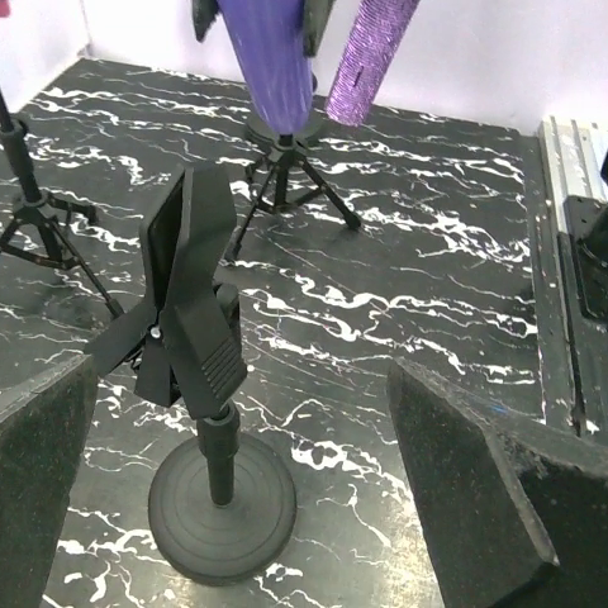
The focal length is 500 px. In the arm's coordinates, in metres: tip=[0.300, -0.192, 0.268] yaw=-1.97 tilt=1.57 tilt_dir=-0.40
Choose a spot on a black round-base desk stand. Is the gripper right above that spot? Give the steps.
Black round-base desk stand: pixel (222, 506)
Spot straight below the gripper: (241, 564)
Gap right in the image ≈ -0.014 m
Gap up in the image ≈ 0.038 m
Image right, in the arm's axes = (cos(yaw), sin(yaw)) = (cos(-1.97), sin(-1.97)) = (-0.389, -0.921)
Image up, in the arm's axes = (-sin(yaw), cos(yaw)) = (0.921, -0.389)
Move = gap right · image right + gap up · image up = -0.014 · (-0.389, -0.921) + 0.038 · (0.921, -0.389) = (0.040, -0.002) m
New position = tip + move = (0.300, -0.192) + (0.040, -0.002) = (0.340, -0.194) m
Length of the move = √(0.040² + (-0.002)²) = 0.040 m
Lined up (within 0.02 m)? 0.040 ≥ 0.02, so no
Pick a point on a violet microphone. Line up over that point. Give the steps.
Violet microphone: pixel (381, 22)
Spot straight below the gripper: (241, 564)
Gap right in the image ≈ 0.097 m
Gap up in the image ≈ 0.295 m
Image right, in the arm's axes = (cos(yaw), sin(yaw)) = (cos(-1.97), sin(-1.97)) = (-0.389, -0.921)
Image up, in the arm's axes = (-sin(yaw), cos(yaw)) = (0.921, -0.389)
Move = gap right · image right + gap up · image up = 0.097 · (-0.389, -0.921) + 0.295 · (0.921, -0.389) = (0.234, -0.204) m
New position = tip + move = (0.300, -0.192) + (0.234, -0.204) = (0.534, -0.396) m
Length of the move = √(0.234² + (-0.204)²) = 0.310 m
Lined up before moving (within 0.02 m)? 0.310 ≥ 0.02, so no
